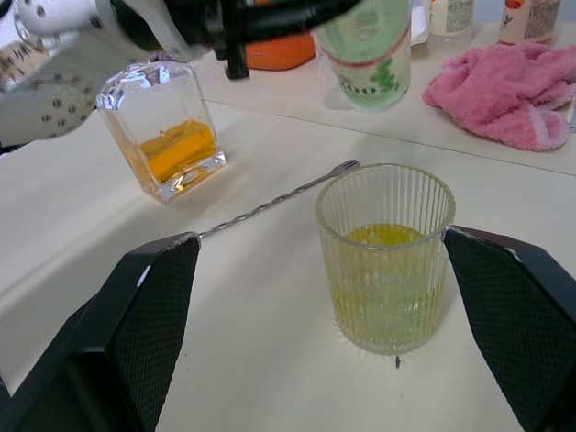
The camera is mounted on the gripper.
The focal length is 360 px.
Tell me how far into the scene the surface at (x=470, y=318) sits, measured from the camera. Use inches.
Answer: 4 in
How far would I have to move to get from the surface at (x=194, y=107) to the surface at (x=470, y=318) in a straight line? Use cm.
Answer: 33 cm
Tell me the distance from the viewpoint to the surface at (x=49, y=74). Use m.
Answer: 0.22 m
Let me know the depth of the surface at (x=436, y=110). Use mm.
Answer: 419 mm
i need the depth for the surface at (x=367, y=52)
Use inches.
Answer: 9 in
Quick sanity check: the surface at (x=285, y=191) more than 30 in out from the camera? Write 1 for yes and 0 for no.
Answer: 0
